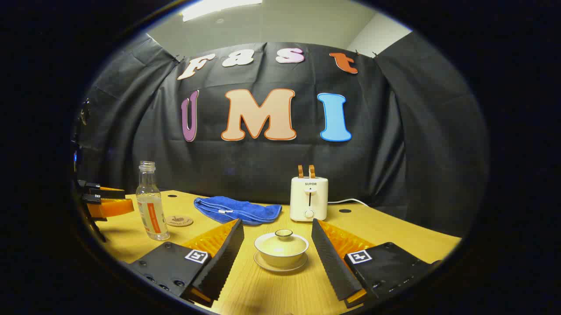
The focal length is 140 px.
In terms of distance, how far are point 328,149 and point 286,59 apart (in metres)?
0.779

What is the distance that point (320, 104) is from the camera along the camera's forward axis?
704 millimetres

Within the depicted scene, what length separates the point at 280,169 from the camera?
687mm

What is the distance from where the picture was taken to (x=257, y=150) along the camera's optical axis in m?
0.688

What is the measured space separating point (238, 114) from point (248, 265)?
0.722 meters

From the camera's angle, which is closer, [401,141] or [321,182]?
[321,182]

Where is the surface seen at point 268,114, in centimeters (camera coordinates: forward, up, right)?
(68.5, 27.0, -6.2)

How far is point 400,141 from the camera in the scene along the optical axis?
0.595m

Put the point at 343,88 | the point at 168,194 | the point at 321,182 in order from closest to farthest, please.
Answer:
the point at 321,182, the point at 168,194, the point at 343,88

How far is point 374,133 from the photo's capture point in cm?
65.2

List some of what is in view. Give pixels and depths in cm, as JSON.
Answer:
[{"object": "blue cloth", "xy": [236, 210], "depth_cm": 47.0}, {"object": "toaster", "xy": [308, 199], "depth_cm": 45.4}, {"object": "teacup", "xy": [281, 250], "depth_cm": 17.7}]

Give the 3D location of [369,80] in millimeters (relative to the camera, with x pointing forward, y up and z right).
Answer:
(692, 641, 623)

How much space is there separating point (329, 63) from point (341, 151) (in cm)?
73.9

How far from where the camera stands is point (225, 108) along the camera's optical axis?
0.689m

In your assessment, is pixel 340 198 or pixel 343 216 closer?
pixel 343 216

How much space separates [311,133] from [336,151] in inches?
6.46

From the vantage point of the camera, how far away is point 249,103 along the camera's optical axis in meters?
0.687

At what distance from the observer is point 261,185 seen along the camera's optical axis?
2.270ft
